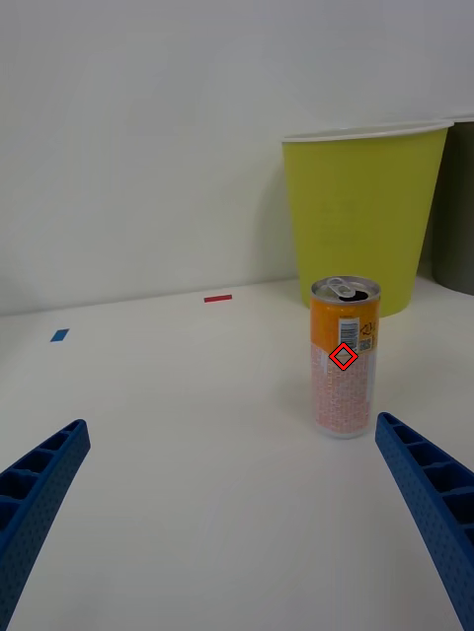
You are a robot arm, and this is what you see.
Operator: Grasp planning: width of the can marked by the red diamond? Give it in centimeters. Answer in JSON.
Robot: {"value_cm": 4.9}
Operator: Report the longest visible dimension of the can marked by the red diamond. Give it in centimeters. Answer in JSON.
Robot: {"value_cm": 13.5}
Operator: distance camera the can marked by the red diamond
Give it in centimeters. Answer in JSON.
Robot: {"value_cm": 29.5}
